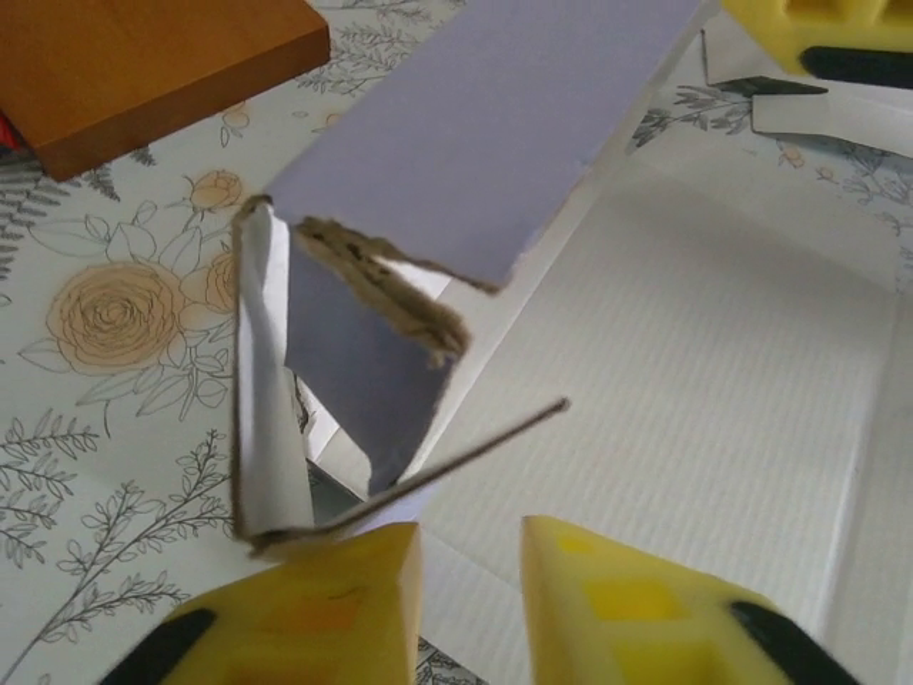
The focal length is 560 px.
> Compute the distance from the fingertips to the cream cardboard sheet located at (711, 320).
17.1 cm
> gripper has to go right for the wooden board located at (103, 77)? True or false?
False
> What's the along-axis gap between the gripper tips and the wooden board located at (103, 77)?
14.6 cm
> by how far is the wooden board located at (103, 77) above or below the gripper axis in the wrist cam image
Up 7.1 cm
